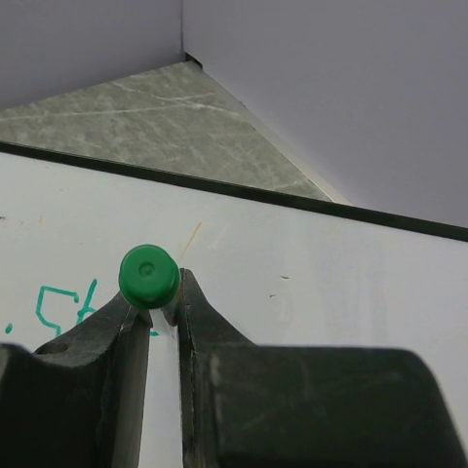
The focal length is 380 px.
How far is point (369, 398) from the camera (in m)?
0.032
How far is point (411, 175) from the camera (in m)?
0.385
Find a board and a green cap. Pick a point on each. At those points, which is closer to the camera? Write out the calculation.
Board: pixel (7, 243), depth ≈ 19.8 cm
Green cap: pixel (147, 273), depth ≈ 9.5 cm
Comparison: 9.5 < 19.8
Closer: green cap
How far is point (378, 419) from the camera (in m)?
0.030
